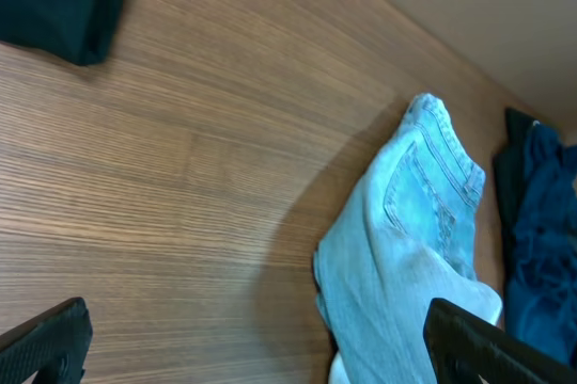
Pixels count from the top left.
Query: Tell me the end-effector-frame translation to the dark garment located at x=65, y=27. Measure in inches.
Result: 4.8 inches left, 2.8 inches up, 6.5 inches forward
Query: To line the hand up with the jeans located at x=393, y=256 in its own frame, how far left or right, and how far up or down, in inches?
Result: 4.4 inches right, 4.1 inches down
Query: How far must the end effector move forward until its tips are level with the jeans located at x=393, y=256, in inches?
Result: approx. 6.6 inches
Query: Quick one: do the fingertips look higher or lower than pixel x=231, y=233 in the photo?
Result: lower
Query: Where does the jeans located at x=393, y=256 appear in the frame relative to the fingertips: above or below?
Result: above
